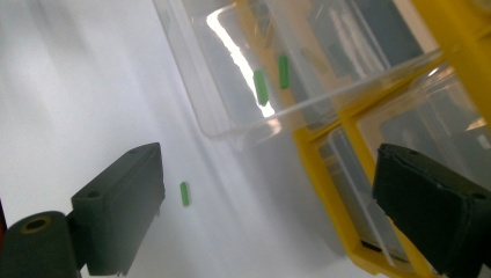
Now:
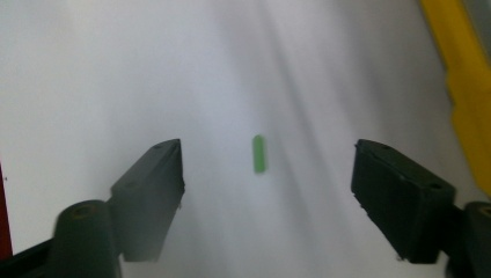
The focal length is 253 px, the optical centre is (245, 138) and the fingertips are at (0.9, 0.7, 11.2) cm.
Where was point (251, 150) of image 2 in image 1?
[179, 191]
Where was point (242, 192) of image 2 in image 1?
[176, 220]
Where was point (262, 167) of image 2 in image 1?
[187, 202]
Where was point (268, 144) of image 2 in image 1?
[190, 187]
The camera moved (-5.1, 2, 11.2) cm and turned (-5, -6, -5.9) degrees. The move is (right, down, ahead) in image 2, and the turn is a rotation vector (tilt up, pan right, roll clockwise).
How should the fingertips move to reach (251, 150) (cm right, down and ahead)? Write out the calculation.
Same point in image 1: (179, 191)
Lens distortion: small
With the camera's turn undone = (179, 191) rotated by (5, 6, 5.9) degrees = (204, 162)
Disparity in x = 204 - 251 = -47 px
Pixels from centre = 204 - 245 = -41 px
Depth = (focal length * move right - pixels from centre * move ahead) / disparity = (253 * (-5.1) - (-41) * 11.2) / (-47) = (-1290.3 - (-459.2)) / (-47) = -831.1 / (-47) = 17.7 cm
Right of the camera = (x - centre x) * depth / focal length = (251 - 245) * 17.7 / 253 = 0.4 cm
Down from the camera = (y - centre y) * depth / focal length = (150 - 138) * 17.7 / 253 = 0.8 cm
From the fingertips = (right, down, depth) - fingertips = (0.4, 0.8, 17.7) - (0.9, 0.7, 11.2) = (-0.5, 0.1, 6.5) cm
Between the fingers? no
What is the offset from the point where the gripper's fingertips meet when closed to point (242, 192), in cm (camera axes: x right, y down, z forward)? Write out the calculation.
Same point in image 1: (176, 220)
Lens distortion: small
With the camera's turn undone = (176, 220) rotated by (5, 6, 5.9) degrees = (198, 189)
Disparity in x = 198 - 242 = -44 px
Pixels from centre = 198 - 245 = -47 px
Depth = (focal length * move right - pixels from centre * move ahead) / disparity = (253 * (-5.1) - (-47) * 11.2) / (-44) = (-1290.3 - (-526.4)) / (-44) = -763.9 / (-44) = 17.4 cm
Right of the camera = (x - centre x) * depth / focal length = (242 - 245) * 17.4 / 253 = -0.2 cm
Down from the camera = (y - centre y) * depth / focal length = (192 - 138) * 17.4 / 253 = 3.7 cm
From the fingertips = (right, down, depth) - fingertips = (-0.2, 3.7, 17.4) - (0.9, 0.7, 11.2) = (-1.1, 3.0, 6.2) cm
Between the fingers? no
